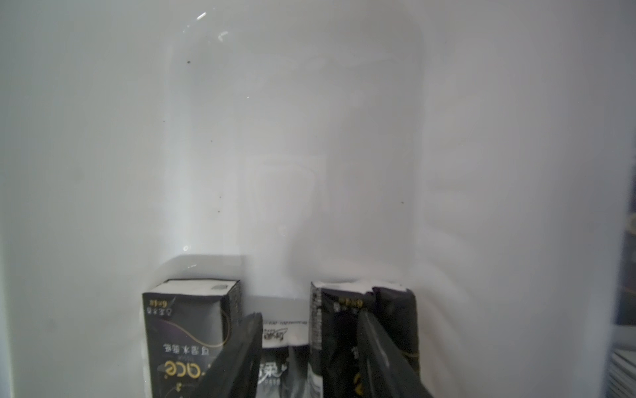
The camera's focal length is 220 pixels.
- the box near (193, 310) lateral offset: Left by 0.057 m
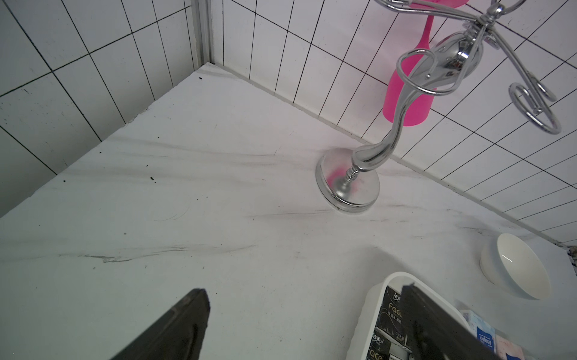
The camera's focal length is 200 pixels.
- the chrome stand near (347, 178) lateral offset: Right by 0.106 m
